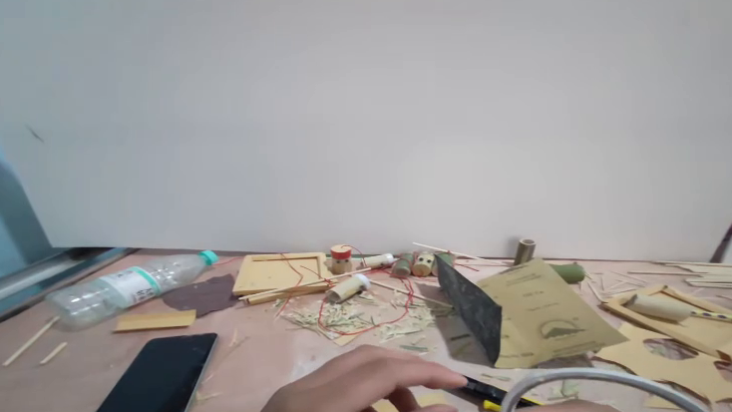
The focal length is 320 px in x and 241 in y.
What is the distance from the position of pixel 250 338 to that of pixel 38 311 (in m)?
0.330

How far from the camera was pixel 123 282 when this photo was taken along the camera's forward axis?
409 millimetres

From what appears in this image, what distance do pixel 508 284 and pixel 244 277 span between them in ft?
1.295

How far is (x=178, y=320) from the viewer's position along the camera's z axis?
1.250 feet

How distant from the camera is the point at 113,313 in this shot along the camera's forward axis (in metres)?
0.395

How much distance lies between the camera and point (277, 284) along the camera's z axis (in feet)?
1.484

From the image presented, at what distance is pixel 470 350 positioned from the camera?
30.8 cm

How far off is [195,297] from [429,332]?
1.119ft

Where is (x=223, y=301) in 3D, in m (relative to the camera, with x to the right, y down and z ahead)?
(-0.202, 0.178, 0.424)

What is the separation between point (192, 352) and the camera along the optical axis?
30.0 centimetres

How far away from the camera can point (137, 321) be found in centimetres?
37.9

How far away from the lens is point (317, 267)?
1.639 ft

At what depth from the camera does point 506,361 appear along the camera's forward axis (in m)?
0.291

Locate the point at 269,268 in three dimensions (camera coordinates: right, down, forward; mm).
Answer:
(-158, 135, 504)

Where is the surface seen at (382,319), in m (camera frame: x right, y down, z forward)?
(0.022, 0.189, 0.371)

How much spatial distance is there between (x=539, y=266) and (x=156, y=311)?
539 mm
